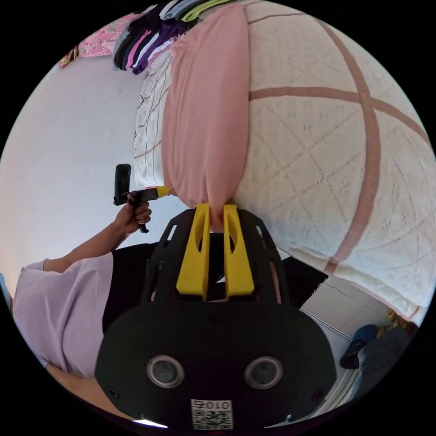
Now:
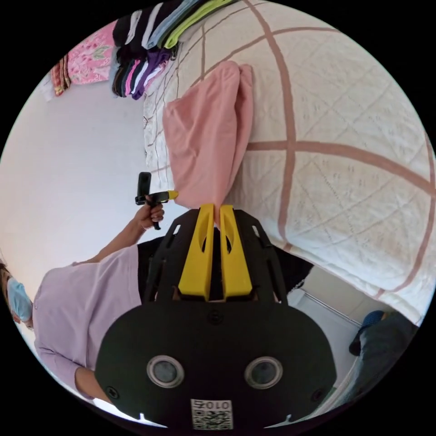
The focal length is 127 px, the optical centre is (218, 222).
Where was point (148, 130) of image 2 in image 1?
[142, 109]
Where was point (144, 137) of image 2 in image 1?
[136, 118]
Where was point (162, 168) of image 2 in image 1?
[150, 150]
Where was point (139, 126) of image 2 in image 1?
[133, 105]
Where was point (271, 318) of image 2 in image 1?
on the gripper
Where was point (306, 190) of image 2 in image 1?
[397, 178]
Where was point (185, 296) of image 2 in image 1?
on the gripper
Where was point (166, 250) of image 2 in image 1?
on the gripper
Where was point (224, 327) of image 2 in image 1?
on the gripper
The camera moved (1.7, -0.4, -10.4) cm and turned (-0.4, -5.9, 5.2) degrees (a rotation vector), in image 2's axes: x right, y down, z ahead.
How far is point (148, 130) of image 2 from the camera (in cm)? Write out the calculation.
Same point in image 1: (142, 109)
Lens distortion: too large to triangulate
Depth by eye: about 59.9 cm
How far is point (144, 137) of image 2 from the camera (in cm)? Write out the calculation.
Same point in image 1: (136, 118)
Lens distortion: too large to triangulate
Depth by eye: about 63.6 cm
